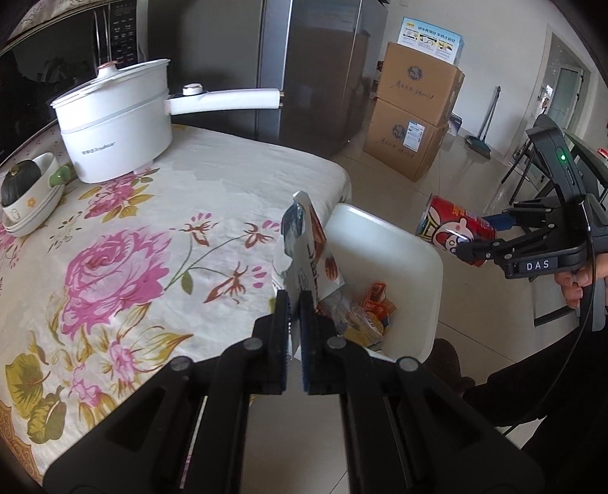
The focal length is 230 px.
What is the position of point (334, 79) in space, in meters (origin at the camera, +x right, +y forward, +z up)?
(0.131, 0.613, 0.509)

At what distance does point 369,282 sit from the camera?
47.0 centimetres

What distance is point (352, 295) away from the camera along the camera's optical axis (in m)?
0.52

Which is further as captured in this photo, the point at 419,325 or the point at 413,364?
the point at 419,325

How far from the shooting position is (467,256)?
0.18 m

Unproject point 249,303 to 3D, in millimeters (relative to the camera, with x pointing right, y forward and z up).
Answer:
(-40, 205, -58)

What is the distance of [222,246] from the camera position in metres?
0.25

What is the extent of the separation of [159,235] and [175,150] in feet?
0.72

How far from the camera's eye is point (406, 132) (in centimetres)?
88.6

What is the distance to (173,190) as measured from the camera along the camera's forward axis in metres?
0.30

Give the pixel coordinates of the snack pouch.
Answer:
(310,251)

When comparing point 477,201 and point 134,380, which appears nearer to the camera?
point 134,380

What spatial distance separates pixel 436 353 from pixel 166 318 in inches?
21.52

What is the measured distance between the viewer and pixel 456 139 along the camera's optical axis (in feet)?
5.83

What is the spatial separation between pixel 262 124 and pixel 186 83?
0.32 meters

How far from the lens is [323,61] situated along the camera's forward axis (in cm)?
49.9

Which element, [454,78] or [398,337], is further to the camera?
[454,78]

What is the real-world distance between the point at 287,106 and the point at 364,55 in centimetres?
58.5
